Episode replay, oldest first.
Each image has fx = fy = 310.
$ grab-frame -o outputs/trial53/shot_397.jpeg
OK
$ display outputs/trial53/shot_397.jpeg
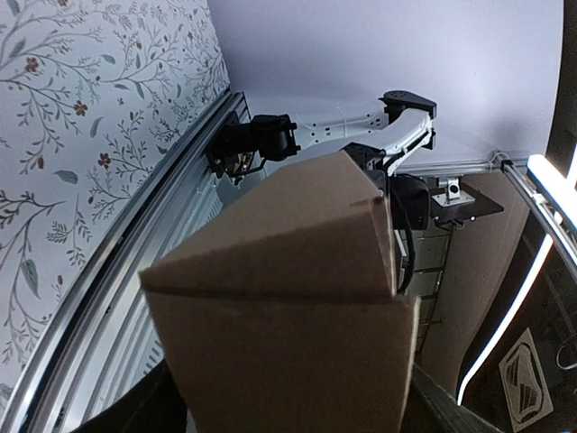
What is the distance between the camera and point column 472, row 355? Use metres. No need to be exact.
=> 3.7 m
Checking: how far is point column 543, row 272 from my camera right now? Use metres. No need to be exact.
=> 2.1 m
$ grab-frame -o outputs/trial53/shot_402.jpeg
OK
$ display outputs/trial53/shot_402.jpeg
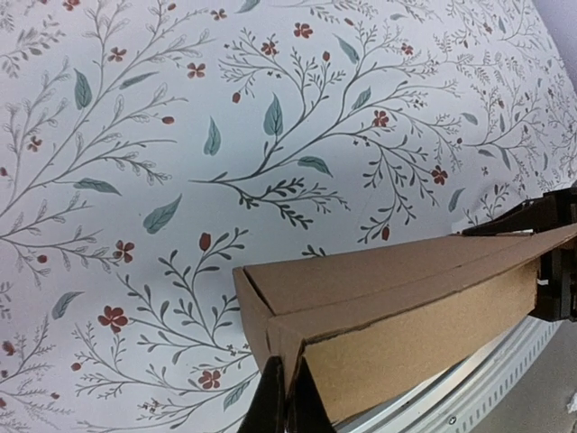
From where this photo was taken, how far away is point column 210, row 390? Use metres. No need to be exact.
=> 0.2 m
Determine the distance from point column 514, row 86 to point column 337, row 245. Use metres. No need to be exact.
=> 0.3 m
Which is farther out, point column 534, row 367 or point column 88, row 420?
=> point column 534, row 367
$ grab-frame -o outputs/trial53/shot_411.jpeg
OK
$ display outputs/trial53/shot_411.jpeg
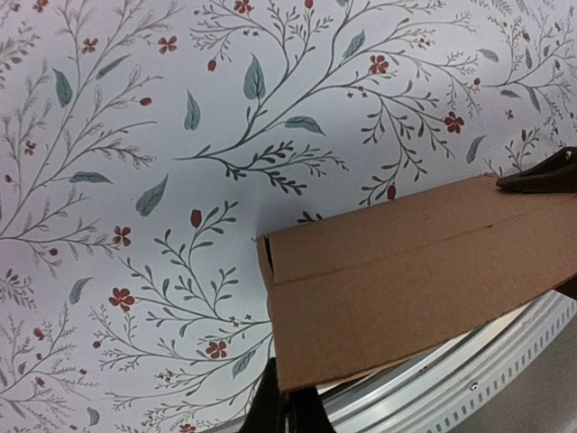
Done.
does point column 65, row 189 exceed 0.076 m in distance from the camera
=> yes
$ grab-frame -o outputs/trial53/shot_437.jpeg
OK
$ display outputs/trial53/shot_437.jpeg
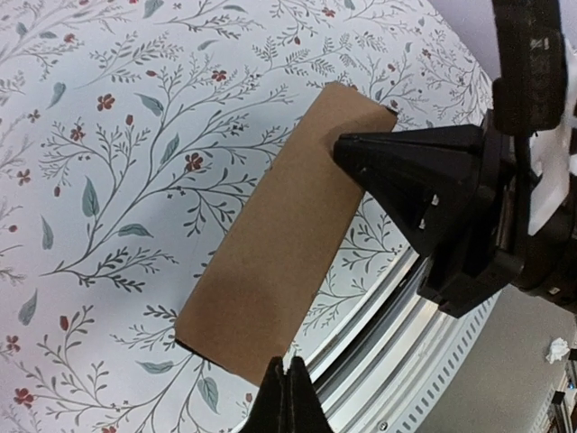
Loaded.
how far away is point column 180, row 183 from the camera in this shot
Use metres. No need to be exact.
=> 0.2 m
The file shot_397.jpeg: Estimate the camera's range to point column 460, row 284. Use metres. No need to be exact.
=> 3.9 m
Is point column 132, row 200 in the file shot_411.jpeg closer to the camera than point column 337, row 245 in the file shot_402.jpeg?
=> yes
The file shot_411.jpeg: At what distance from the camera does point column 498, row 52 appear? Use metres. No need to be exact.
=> 0.2 m
